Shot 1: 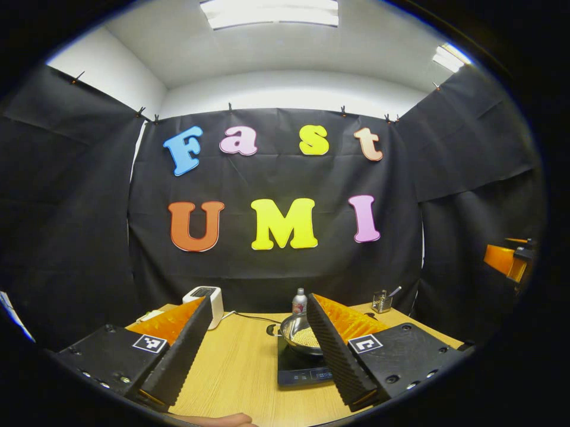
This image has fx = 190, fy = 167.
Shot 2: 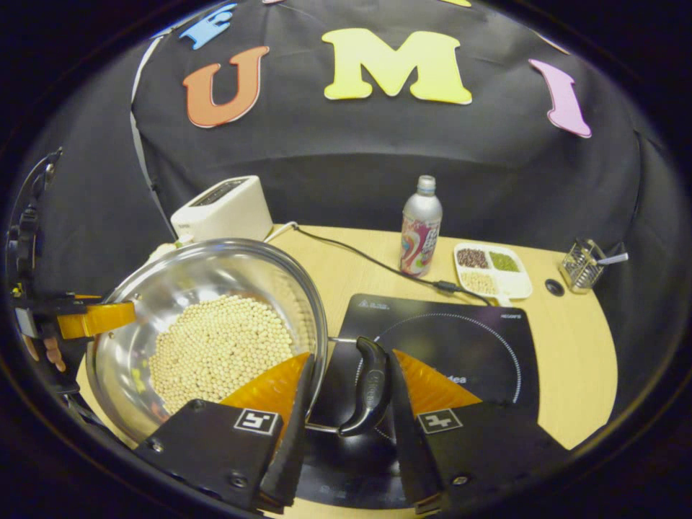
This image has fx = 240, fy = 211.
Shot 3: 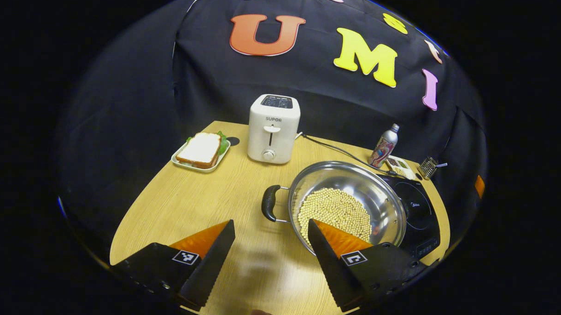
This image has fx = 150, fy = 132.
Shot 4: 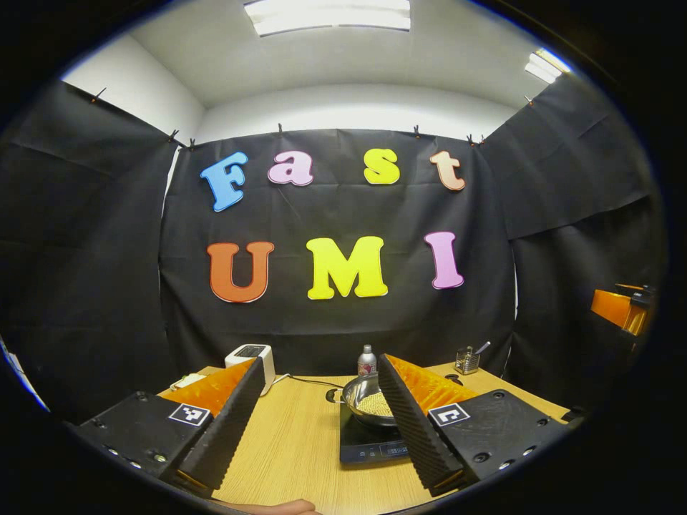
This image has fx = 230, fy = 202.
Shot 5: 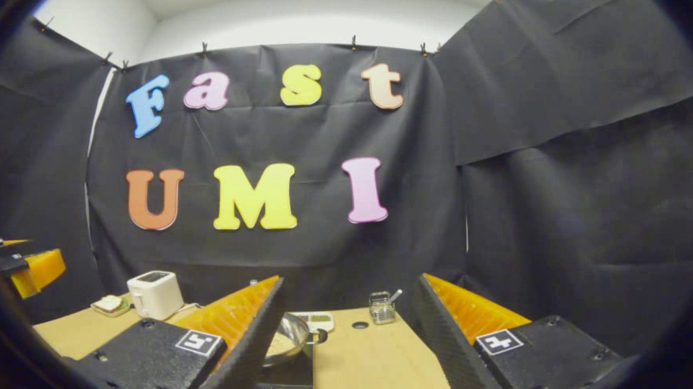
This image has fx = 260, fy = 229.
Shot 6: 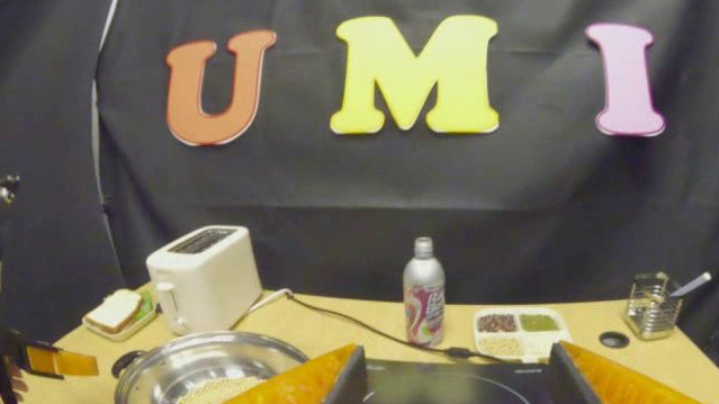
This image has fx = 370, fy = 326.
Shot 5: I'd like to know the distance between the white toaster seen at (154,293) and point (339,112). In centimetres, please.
Approximately 111.5 centimetres.
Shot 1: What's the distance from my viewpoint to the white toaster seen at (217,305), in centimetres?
Approximately 63.0 centimetres.
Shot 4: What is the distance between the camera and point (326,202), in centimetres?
Approximately 102.9 centimetres.
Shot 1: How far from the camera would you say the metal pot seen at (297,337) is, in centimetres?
Approximately 43.6 centimetres.
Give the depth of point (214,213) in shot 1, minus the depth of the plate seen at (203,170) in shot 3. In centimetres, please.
62.7 centimetres.
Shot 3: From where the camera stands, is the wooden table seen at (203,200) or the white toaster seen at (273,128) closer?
The wooden table.
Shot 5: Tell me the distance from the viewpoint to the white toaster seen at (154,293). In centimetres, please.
Approximately 59.1 centimetres.
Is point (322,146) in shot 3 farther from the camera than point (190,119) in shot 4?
No.
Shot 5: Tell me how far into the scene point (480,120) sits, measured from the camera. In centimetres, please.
Approximately 88.1 centimetres.
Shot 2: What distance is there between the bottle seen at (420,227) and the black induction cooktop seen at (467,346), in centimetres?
Approximately 21.9 centimetres.
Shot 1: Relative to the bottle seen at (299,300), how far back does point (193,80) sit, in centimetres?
Approximately 83.8 centimetres.
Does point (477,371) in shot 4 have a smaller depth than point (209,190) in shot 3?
No.
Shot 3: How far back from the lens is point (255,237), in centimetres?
Approximately 21.5 centimetres.
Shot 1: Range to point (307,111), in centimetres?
Approximately 115.2 centimetres.
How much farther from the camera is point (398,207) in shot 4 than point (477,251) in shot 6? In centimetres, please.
29.8 centimetres.
